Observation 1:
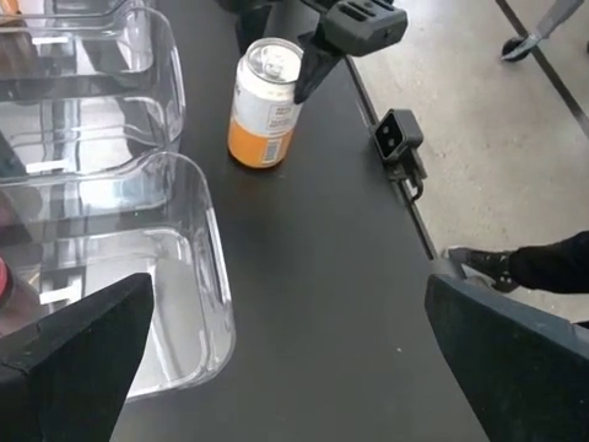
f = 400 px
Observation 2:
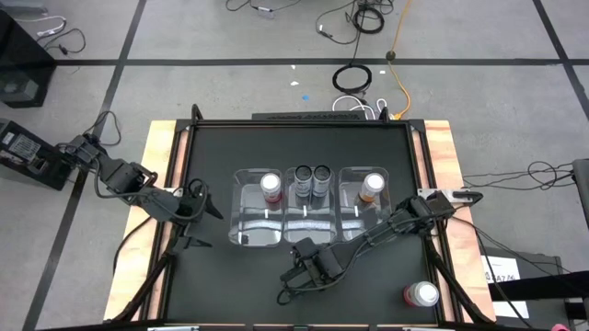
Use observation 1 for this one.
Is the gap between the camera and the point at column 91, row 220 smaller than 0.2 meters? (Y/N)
N
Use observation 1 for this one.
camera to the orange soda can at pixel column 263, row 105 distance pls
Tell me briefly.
It's 0.345 meters away.
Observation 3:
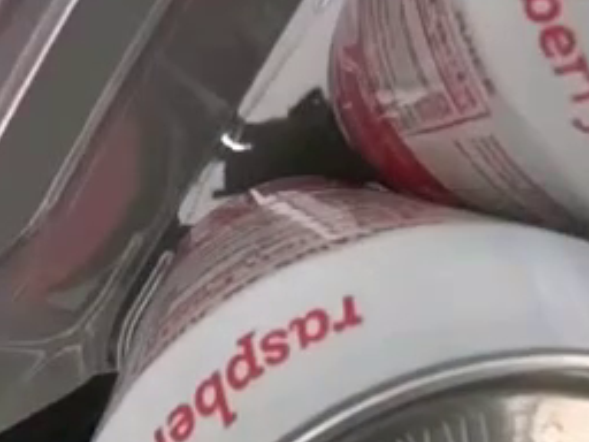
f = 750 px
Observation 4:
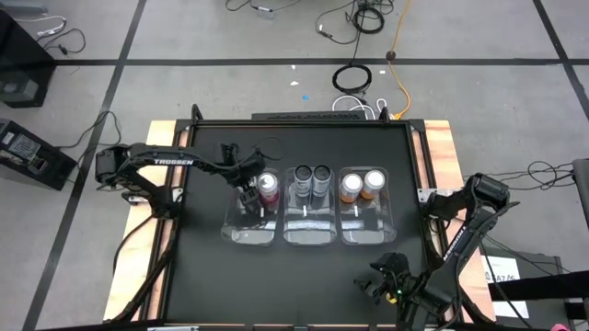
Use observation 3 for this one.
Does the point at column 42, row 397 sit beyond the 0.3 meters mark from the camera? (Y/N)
N
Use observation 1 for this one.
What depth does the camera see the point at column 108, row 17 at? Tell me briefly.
Roughly 0.475 meters.
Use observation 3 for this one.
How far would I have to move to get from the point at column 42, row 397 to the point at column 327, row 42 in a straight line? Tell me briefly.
Close to 0.095 meters.
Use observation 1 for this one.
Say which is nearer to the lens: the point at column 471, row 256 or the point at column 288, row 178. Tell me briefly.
The closer one is the point at column 288, row 178.
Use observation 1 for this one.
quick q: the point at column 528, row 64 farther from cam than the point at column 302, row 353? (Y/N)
Y
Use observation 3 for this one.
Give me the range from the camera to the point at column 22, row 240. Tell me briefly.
0.154 meters from the camera.
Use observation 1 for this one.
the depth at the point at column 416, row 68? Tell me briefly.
Maybe 1.941 meters.
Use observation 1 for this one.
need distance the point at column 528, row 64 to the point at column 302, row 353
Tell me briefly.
I get 2.344 meters.
